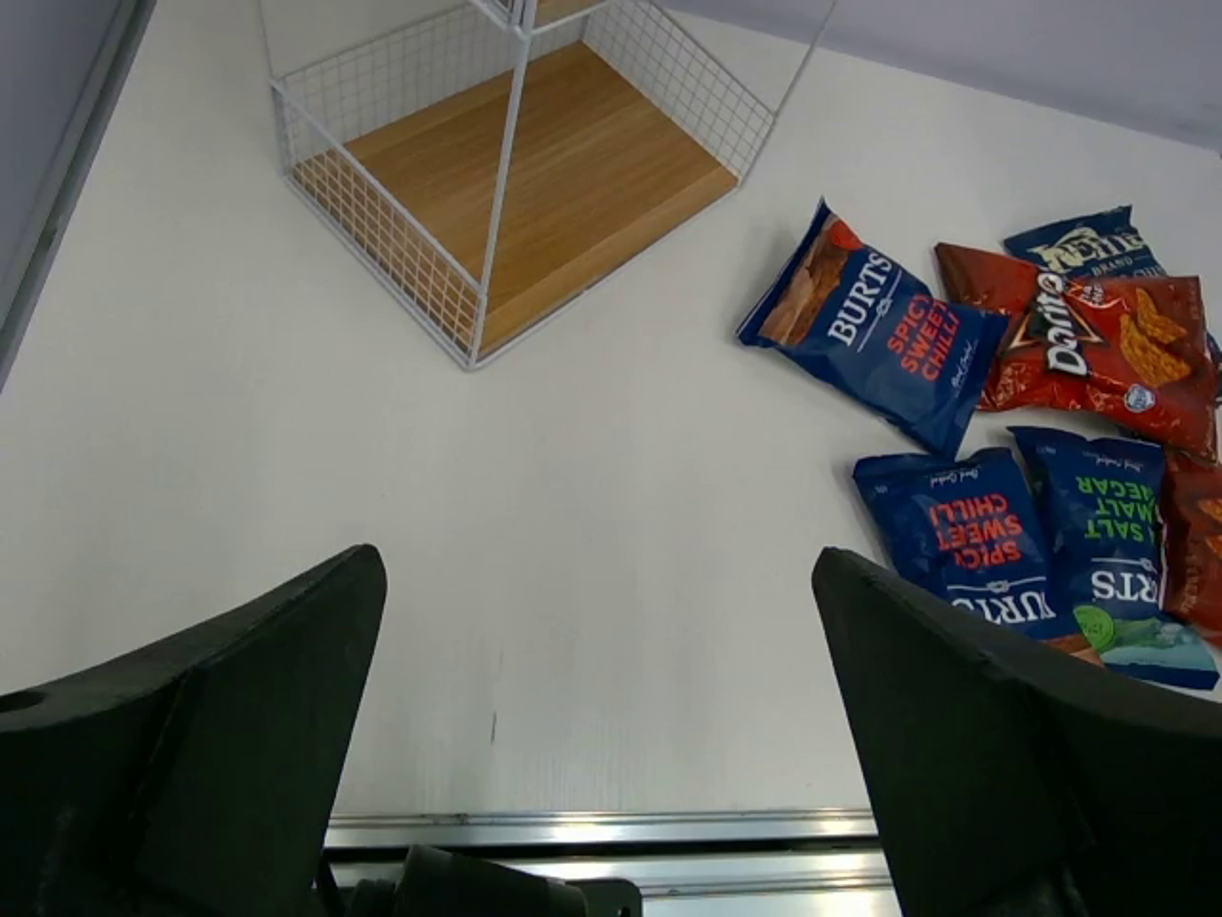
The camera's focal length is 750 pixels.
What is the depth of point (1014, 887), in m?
0.08
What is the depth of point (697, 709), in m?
0.43
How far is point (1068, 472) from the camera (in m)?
0.53
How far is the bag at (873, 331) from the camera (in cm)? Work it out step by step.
True size ≈ 17.9 cm
Endpoints: (782, 272), (979, 400)
Size in pixels = √((979 - 782)² + (400 - 272)²) = 235 px
Depth = focal length · true size / size in pixels = 750 · 17.9 / 235 = 57.1 cm
